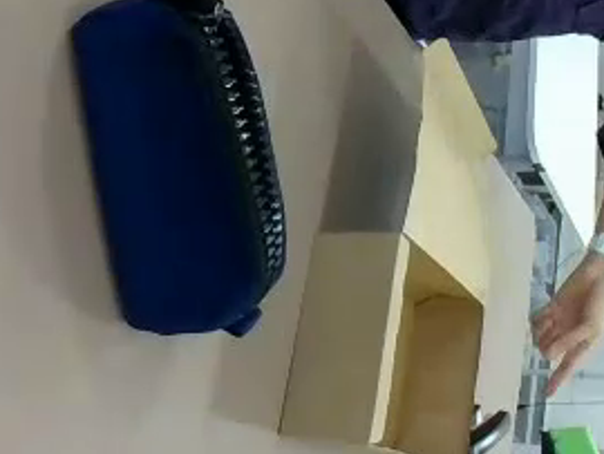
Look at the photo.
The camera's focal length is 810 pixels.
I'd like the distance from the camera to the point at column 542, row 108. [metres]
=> Close to 1.442 metres.
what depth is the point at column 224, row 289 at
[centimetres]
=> Looks like 47.4 centimetres.
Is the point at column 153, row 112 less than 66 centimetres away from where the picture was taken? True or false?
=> True
